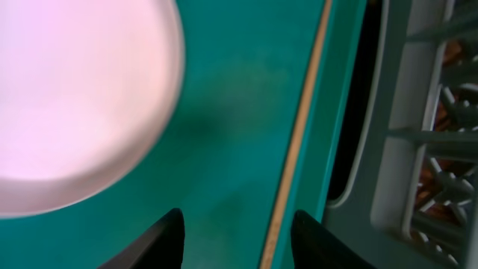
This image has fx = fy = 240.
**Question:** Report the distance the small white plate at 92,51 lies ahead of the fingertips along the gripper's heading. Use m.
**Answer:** 0.086 m

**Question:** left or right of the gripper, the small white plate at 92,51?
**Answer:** left

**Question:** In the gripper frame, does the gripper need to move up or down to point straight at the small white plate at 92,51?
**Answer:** up

